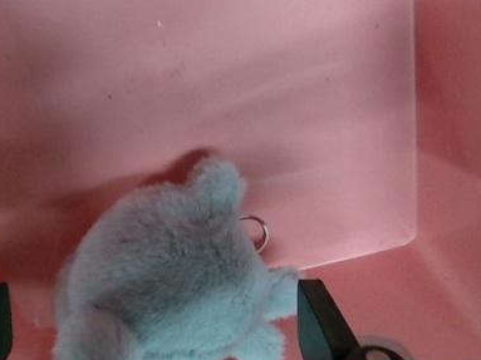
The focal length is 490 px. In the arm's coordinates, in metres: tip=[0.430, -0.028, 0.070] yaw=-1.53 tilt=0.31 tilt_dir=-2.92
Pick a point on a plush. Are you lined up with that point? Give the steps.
Plush: at (167, 292)
Going straight down, the gripper lands at: (153, 268)
Offset right in the picture: about 0.004 m
Offset up in the picture: about -0.008 m
Picture right, in the arm's axes = (cos(yaw), sin(yaw)) = (cos(-1.53), sin(-1.53)) = (0.041, -0.999)
Picture up, in the arm's axes = (-sin(yaw), cos(yaw)) = (0.999, 0.041)
Move = offset right * picture right + offset up * picture up = 0.004 * (0.041, -0.999) + (-0.008) * (0.999, 0.041) = (-0.008, -0.004) m
Goal = tip + move = (0.430, -0.028) + (-0.008, -0.004) = (0.422, -0.032) m
Length of the move = sqrt((-0.008)^2 + (-0.004)^2) = 0.009 m
Lined up (within 0.02 m)? 0.009 < 0.02, so yes
